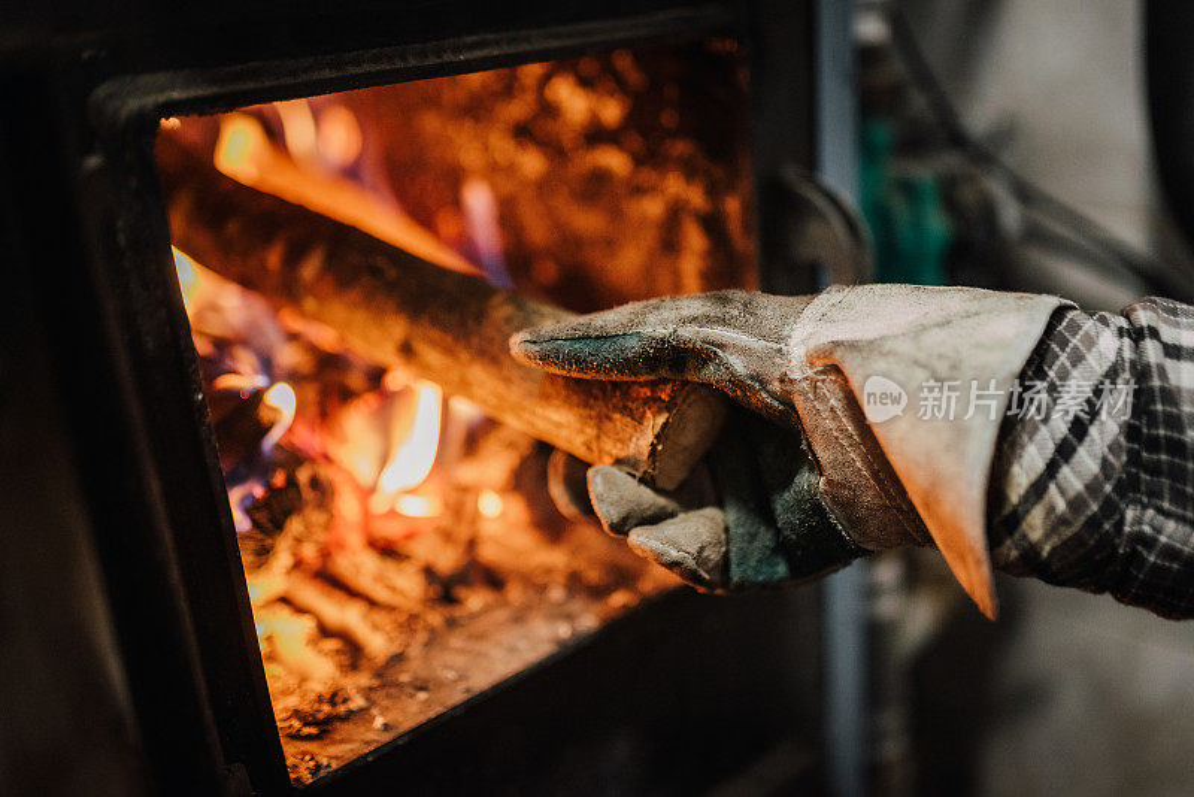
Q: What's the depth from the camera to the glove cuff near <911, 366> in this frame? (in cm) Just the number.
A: 53.5
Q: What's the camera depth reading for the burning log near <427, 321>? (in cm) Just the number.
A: 73.5
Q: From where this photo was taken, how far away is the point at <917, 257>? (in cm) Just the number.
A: 107.3
